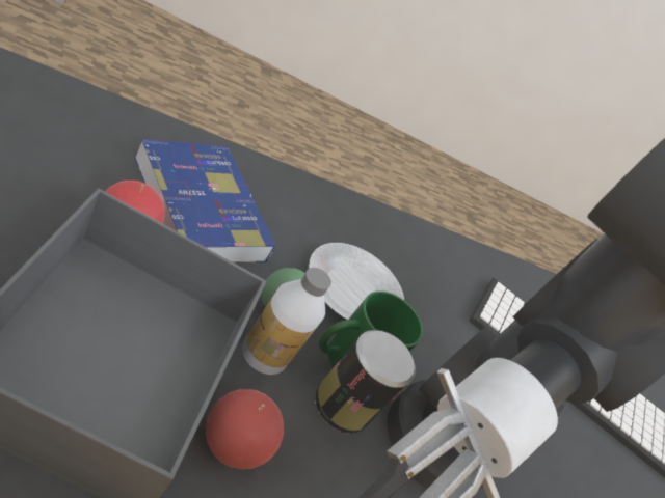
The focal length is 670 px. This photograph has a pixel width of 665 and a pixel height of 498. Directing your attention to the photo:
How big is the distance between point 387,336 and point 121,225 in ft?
1.068

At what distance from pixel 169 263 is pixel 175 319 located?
0.213ft

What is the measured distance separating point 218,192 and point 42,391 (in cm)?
36.5

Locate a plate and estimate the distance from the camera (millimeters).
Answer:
[352, 276], 972 millimeters

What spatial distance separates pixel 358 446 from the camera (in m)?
0.776

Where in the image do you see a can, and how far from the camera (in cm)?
(365, 382), 71.8 cm

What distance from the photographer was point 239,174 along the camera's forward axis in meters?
0.958

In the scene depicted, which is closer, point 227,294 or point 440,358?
point 227,294

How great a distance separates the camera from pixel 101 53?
8.695 ft

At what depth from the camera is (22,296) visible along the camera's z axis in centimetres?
66.7

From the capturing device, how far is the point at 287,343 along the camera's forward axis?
746 millimetres

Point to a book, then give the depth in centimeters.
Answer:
[206,198], 88.9 centimeters

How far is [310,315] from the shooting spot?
2.375 ft

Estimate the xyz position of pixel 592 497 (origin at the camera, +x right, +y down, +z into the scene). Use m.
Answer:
(0.349, 0.334, 0.904)

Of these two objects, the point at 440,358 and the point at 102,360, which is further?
the point at 440,358

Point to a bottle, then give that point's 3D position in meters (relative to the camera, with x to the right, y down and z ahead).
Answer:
[287, 323], at (-0.049, 0.080, 0.726)

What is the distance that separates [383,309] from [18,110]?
21.42 inches

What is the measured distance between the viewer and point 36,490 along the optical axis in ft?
1.904

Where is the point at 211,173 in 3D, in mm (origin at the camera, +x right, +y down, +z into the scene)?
(-167, -104, 929)

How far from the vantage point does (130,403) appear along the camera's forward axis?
674mm

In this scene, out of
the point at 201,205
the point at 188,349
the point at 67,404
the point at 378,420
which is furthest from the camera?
the point at 201,205
